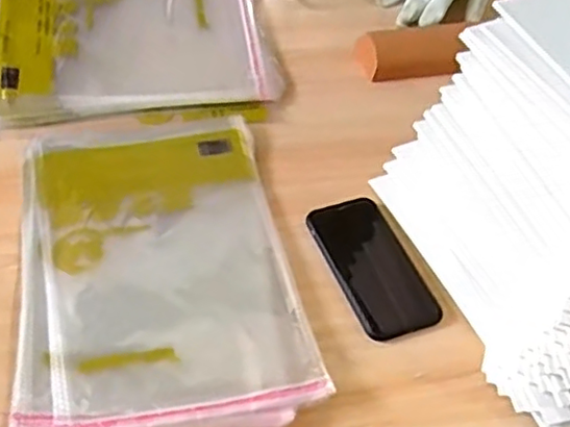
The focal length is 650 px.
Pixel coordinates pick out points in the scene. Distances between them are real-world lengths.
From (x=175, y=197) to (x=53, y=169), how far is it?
13.0 centimetres

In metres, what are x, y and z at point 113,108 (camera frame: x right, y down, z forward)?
(-0.194, -0.118, 0.721)

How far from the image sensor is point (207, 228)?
0.643 metres

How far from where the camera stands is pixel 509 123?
0.573 metres

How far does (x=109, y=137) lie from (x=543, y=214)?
1.369ft

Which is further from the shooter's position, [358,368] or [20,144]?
[20,144]

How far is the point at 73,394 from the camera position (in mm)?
516

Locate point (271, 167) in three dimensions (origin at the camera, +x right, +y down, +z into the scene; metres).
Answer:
(-0.018, -0.048, 0.707)

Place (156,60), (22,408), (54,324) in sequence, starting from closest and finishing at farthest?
(22,408) → (54,324) → (156,60)

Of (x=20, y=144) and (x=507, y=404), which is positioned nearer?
(x=507, y=404)

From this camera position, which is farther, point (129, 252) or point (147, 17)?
point (147, 17)

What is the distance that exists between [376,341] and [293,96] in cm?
30.8

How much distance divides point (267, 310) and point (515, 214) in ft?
0.718

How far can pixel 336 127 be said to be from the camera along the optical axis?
0.760m

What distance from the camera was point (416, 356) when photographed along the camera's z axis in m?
0.605

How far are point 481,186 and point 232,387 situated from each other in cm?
28.3

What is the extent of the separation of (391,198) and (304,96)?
0.539 feet

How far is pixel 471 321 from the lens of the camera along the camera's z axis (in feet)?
2.056

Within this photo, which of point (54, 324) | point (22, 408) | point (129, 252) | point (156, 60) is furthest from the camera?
point (156, 60)

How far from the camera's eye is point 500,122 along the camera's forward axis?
58.0 cm

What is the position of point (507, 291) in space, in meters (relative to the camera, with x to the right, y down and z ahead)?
(0.183, 0.068, 0.589)

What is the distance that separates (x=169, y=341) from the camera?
564 millimetres

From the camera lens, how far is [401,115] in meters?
0.779
